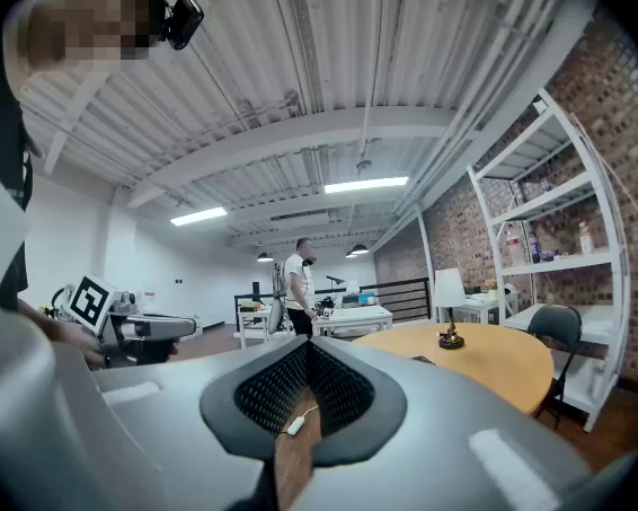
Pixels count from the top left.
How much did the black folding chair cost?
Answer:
I can't tell the chair's price from a photo.
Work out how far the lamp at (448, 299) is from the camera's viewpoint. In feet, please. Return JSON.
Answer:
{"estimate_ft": 2.2}
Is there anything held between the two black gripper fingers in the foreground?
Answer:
Nothing appears to be held
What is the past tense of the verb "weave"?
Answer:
Wove
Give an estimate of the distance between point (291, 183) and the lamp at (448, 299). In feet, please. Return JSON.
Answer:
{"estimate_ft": 10.0}
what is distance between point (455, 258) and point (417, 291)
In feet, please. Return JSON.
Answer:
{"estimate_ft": 4.4}
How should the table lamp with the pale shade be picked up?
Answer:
By its dark base, keeping it upright
